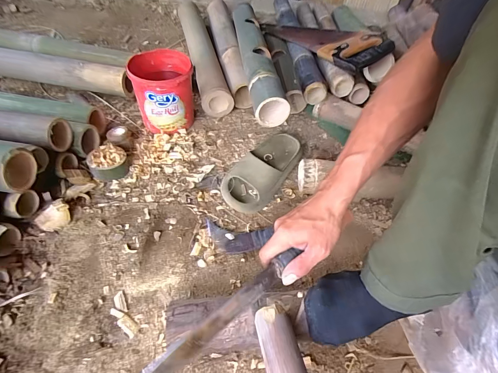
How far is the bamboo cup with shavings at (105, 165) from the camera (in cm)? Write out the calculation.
Opposite edges: (86, 162), (129, 162)
Physical size ≈ 9.4 cm
Size in pixels = 129 − 86 = 43 px
Focal length ≈ 280 px
Depth = focal length × physical size / size in pixels = 280 × 9.4 / 43 = 61.2 cm
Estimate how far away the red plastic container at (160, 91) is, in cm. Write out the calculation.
Opposite edges: (160, 48), (160, 133)
Physical size ≈ 20.9 cm
Size in pixels = 133 − 48 = 85 px
Depth = focal length × physical size / size in pixels = 280 × 20.9 / 85 = 68.8 cm
